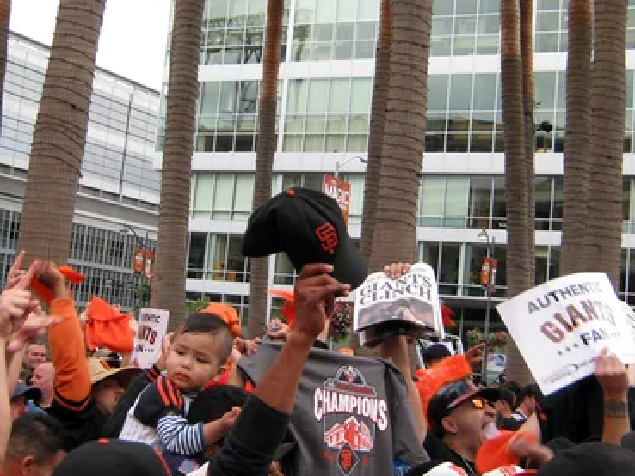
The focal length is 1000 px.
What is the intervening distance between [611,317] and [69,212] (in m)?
4.94

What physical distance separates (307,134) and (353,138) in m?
2.43

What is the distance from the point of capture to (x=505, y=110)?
19.3 metres

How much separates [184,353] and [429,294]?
1.42 metres

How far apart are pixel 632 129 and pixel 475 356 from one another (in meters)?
35.3

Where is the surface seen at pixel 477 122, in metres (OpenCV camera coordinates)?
(7.04, -5.07, 43.58)

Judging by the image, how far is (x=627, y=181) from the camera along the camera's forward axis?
42118mm

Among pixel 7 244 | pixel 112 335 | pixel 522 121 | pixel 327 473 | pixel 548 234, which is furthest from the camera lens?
pixel 7 244

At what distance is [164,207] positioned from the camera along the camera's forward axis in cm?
1448

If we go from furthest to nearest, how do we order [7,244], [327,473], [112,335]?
1. [7,244]
2. [112,335]
3. [327,473]

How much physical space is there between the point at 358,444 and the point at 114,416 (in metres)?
1.28

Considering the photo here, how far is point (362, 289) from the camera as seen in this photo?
5361mm

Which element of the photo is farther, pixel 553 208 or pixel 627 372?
pixel 553 208

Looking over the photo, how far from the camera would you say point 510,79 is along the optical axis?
1920 centimetres

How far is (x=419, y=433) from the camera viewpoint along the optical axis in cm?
456

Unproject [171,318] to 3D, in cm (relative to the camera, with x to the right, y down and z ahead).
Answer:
(-209, 116, 1433)

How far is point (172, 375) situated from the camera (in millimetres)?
4496

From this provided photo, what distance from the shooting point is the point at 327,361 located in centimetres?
422

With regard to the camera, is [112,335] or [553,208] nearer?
[112,335]

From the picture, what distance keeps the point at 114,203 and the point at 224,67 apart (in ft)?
103

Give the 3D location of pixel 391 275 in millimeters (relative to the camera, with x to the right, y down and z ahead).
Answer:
(393, 200, 5295)

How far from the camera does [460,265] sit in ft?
145

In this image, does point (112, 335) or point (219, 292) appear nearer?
point (112, 335)
